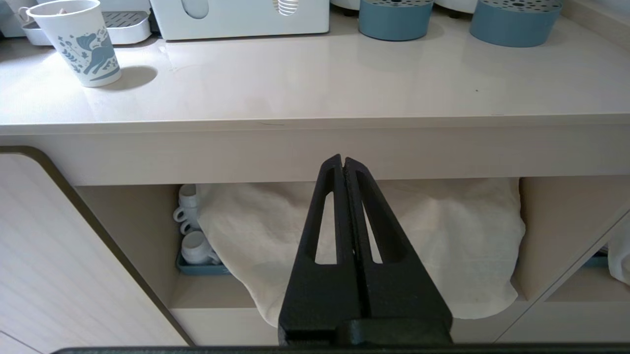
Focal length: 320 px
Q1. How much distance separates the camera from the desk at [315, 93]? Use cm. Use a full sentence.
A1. As far as I can tell, the desk at [315, 93] is 39.8 cm from the camera.

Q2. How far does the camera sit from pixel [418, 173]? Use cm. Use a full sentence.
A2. The z-distance from the camera to pixel [418, 173] is 42.0 cm.

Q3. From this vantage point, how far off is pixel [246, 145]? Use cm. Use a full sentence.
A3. In camera coordinates, pixel [246, 145] has a depth of 38.2 cm.

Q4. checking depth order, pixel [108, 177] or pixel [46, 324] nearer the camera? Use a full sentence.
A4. Of pixel [108, 177] and pixel [46, 324], the lower depth value goes to pixel [108, 177].

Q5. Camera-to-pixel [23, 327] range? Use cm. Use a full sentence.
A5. Relative to the camera, pixel [23, 327] sits at a depth of 72.6 cm.

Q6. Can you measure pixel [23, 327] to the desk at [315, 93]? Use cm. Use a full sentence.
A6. A straight line from pixel [23, 327] to the desk at [315, 93] would be 86.4 cm long.

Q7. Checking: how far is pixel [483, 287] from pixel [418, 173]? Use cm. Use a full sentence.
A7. A string stretched from pixel [483, 287] to pixel [418, 173] would measure 43.9 cm.

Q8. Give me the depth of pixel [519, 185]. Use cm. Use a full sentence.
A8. In this image, the depth of pixel [519, 185] is roughly 71.3 cm.

